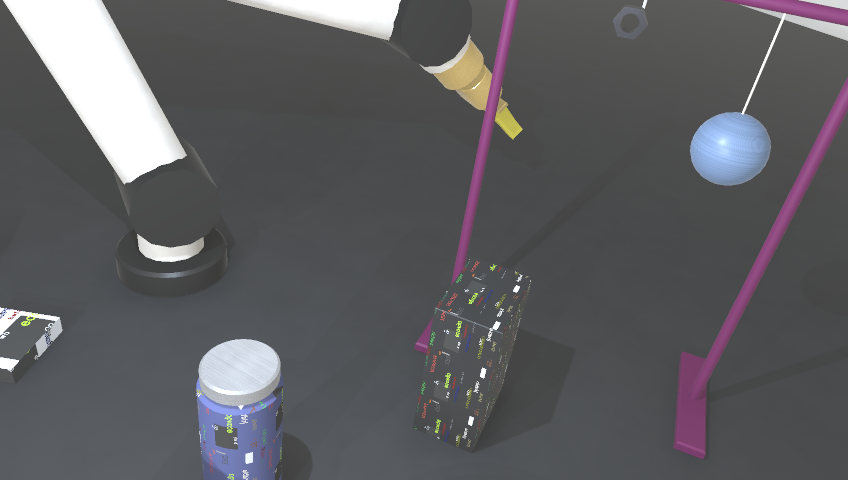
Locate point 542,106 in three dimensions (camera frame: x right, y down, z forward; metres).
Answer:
(0.288, -0.324, 1.532)

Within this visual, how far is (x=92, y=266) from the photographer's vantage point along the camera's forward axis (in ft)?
2.575

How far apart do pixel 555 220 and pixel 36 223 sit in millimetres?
767

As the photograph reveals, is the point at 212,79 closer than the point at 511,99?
Yes

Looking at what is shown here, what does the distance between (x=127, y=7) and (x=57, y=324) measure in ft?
4.562

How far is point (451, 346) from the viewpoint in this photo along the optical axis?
56.8 centimetres

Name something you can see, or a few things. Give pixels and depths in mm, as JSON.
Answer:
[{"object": "box", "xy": [469, 351], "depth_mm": 562}, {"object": "ball", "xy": [730, 148], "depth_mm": 550}]

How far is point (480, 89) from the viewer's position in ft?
2.786

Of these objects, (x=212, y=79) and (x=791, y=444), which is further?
(x=212, y=79)

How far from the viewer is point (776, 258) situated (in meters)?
1.043

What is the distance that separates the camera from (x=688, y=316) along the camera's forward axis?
0.868m

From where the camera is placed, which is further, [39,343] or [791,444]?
[791,444]

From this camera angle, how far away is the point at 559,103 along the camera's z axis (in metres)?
1.568

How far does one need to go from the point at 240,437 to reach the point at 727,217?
3.236 feet

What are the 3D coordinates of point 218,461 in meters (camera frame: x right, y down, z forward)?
(-0.159, 0.171, 0.486)

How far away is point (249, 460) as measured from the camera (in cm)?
48.7

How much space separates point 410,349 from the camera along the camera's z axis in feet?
2.414

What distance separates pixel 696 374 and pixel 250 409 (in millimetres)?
536
